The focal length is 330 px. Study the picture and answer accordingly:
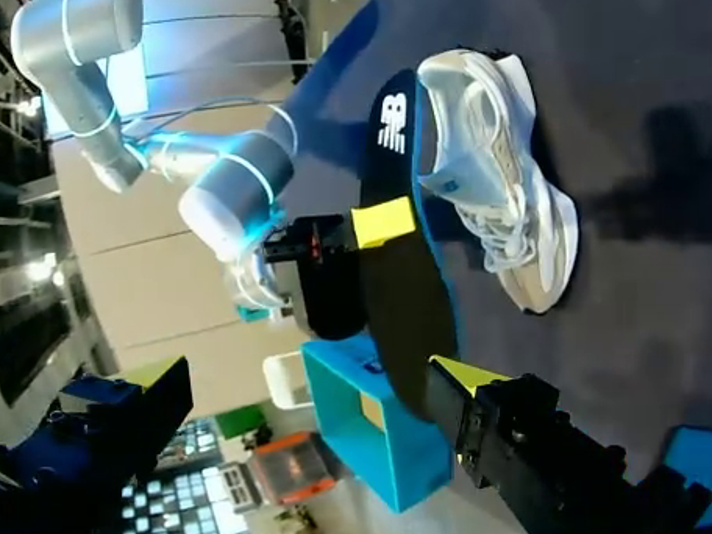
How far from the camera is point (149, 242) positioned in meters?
1.888

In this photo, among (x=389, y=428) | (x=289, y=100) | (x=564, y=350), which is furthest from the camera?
(x=289, y=100)

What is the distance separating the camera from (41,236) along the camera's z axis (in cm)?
369.0

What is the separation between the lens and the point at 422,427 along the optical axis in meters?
0.525

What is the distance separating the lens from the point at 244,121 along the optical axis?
2.006 meters

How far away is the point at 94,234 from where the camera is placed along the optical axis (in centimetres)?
164.7

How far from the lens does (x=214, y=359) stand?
234.9 centimetres

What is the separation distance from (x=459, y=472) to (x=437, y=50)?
73.4cm

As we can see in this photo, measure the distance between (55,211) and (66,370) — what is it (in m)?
2.976

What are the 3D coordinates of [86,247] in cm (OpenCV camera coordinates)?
(-175.1, -8.9, 163.5)

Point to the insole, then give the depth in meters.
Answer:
(398, 245), 0.213 meters

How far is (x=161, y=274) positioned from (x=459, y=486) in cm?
215.9

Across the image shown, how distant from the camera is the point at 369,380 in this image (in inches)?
21.77

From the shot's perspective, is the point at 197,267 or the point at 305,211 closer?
the point at 305,211

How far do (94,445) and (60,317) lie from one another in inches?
262.50

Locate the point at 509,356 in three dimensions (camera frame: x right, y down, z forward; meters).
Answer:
(0.218, 0.128, 0.418)

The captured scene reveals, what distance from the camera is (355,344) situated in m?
0.730

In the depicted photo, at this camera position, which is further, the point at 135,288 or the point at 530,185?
the point at 135,288
